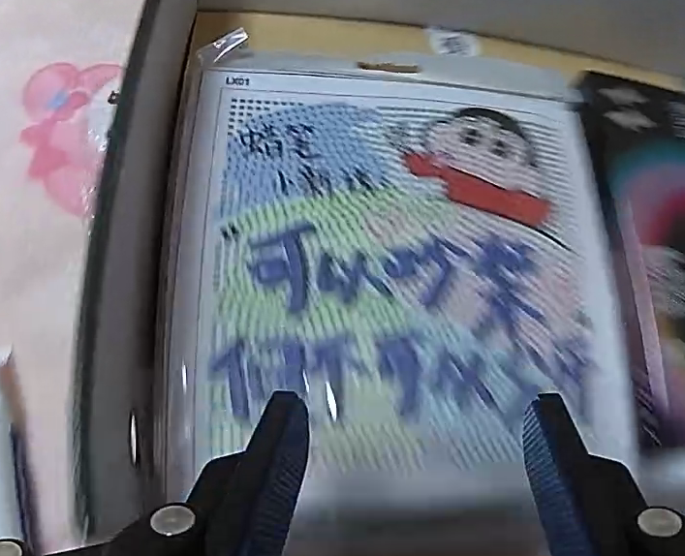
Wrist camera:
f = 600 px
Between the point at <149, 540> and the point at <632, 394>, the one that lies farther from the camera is the point at <632, 394>.
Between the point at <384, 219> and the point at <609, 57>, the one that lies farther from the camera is the point at <609, 57>.
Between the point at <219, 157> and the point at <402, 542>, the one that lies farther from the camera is the point at <219, 157>.
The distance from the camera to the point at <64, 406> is 0.204 m.
